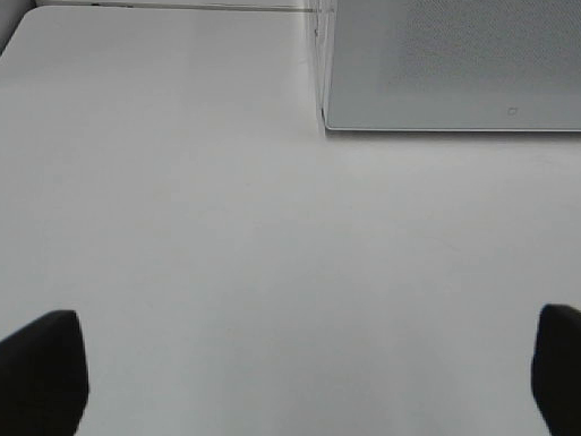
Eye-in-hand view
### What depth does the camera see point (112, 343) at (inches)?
15.7 in

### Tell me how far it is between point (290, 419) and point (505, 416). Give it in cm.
13.8 cm

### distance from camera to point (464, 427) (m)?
0.356 m

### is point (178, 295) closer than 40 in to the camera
Yes

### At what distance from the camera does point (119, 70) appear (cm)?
61.2 cm

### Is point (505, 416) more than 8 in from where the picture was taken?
Yes

